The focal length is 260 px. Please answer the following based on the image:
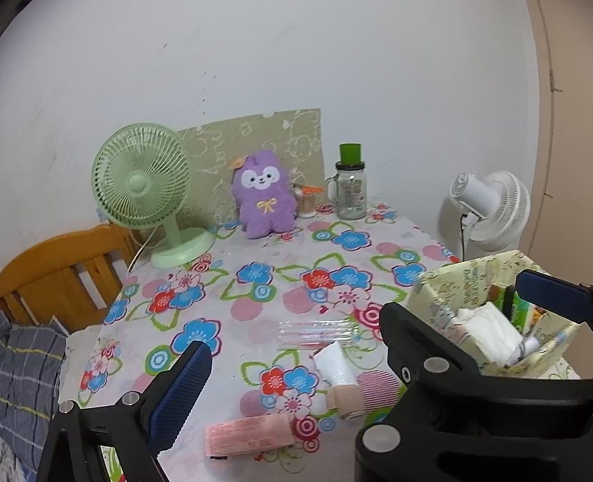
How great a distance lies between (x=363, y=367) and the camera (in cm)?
27.6

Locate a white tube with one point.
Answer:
[339, 381]

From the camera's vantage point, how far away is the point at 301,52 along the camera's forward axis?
0.56 meters

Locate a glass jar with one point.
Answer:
(351, 190)

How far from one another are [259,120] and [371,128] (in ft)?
1.04

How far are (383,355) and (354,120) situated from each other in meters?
0.62

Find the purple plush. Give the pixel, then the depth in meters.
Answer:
(265, 200), 0.596 meters

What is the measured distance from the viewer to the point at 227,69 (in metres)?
0.55

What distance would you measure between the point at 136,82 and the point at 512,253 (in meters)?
0.87

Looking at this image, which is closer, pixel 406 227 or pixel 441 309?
pixel 441 309

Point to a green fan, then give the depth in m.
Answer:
(143,181), 0.416 m

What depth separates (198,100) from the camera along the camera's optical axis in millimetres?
570

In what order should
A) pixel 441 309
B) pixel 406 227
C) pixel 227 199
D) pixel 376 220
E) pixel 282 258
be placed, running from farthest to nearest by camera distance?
pixel 227 199 > pixel 376 220 > pixel 406 227 > pixel 282 258 > pixel 441 309

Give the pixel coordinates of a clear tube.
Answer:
(316, 335)

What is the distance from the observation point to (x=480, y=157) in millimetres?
790

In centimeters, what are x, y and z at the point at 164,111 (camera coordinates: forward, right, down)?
(56.0, -34.2, -34.2)

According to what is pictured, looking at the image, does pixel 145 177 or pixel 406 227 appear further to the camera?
pixel 406 227

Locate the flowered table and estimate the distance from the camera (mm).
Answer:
(244, 305), 404 mm

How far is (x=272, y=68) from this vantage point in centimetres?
57.2

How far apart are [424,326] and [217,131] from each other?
675 millimetres

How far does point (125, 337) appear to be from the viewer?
1.169ft

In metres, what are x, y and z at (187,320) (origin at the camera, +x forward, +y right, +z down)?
(0.384, -0.177, 0.123)

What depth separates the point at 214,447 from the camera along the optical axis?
0.20 meters
